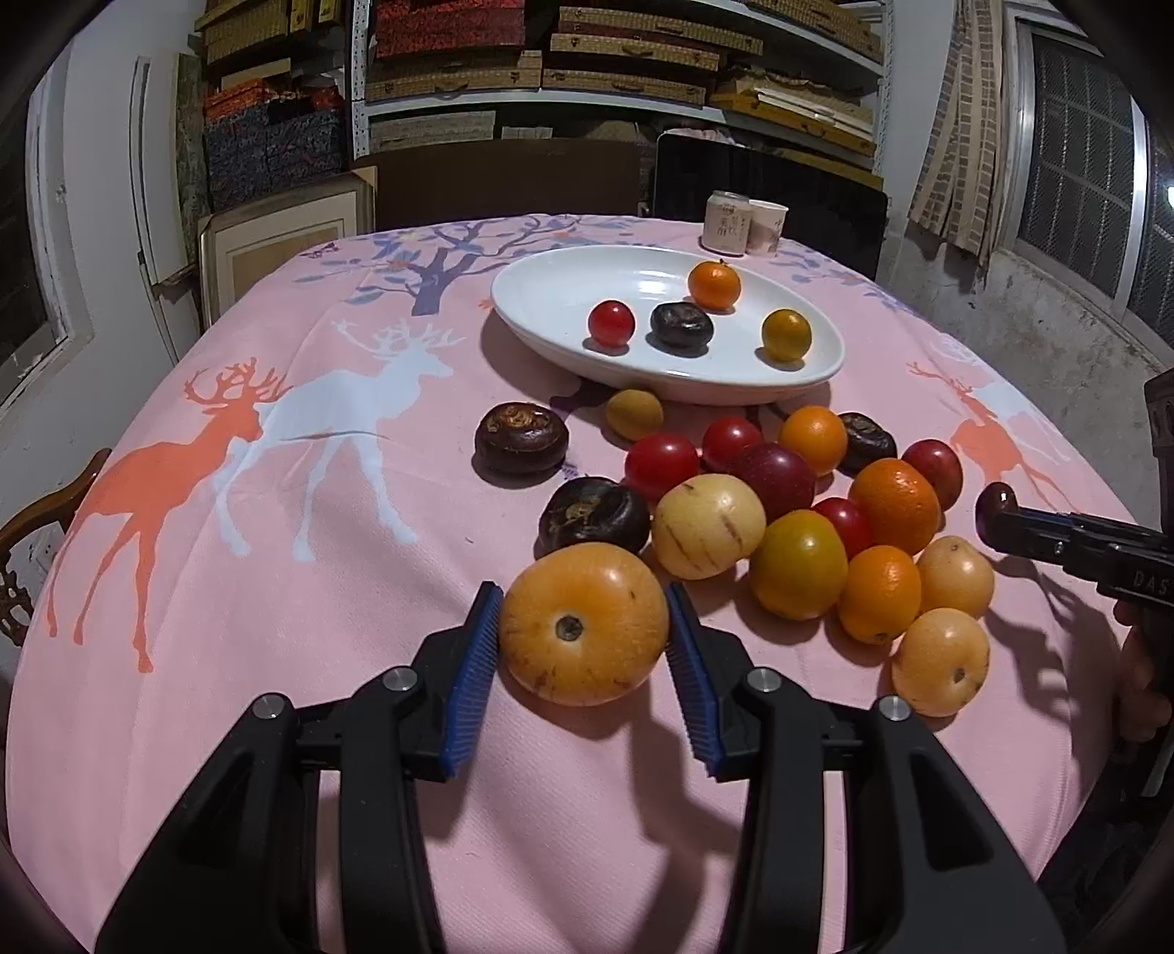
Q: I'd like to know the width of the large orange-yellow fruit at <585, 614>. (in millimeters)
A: roughly 44 millimeters
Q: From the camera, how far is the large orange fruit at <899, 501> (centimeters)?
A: roughly 15.4 centimeters
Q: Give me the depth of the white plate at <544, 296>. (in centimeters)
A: roughly 32.9 centimeters
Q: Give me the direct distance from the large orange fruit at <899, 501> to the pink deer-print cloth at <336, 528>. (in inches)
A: roughly 9.0 inches
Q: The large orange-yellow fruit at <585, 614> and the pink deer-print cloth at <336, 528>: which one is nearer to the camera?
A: the large orange-yellow fruit
